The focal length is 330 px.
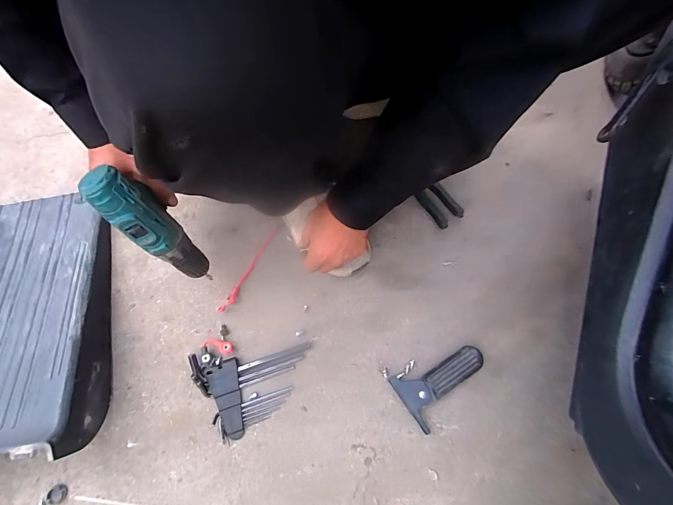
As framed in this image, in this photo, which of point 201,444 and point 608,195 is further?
point 201,444

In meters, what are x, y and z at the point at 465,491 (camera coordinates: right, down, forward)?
(0.180, 0.334, 0.455)

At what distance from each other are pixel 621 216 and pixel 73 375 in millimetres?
685

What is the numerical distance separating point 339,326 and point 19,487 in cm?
49.7

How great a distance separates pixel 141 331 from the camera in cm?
52.1

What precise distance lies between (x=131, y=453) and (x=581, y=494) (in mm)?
637

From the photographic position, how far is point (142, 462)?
0.463 meters

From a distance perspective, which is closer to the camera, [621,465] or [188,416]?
[621,465]

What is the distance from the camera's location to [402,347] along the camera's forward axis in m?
0.515

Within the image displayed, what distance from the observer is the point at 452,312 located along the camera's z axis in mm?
530

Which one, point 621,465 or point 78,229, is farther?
point 78,229

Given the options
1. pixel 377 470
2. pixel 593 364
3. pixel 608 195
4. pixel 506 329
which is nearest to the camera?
pixel 593 364

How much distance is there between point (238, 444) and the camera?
1.547 ft

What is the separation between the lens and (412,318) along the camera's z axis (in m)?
0.528

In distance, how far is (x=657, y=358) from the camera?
250 mm

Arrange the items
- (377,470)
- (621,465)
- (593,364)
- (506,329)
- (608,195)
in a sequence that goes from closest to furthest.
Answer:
1. (621,465)
2. (593,364)
3. (608,195)
4. (377,470)
5. (506,329)

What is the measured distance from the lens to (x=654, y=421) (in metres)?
0.239

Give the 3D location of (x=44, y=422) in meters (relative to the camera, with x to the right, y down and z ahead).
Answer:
(-0.353, 0.205, 0.393)

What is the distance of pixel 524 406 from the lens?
485 millimetres

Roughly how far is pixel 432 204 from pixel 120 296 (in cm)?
55.6

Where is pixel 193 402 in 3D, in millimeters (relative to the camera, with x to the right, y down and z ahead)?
(-214, 224, 487)

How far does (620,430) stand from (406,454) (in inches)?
11.33

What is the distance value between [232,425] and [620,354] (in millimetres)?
470
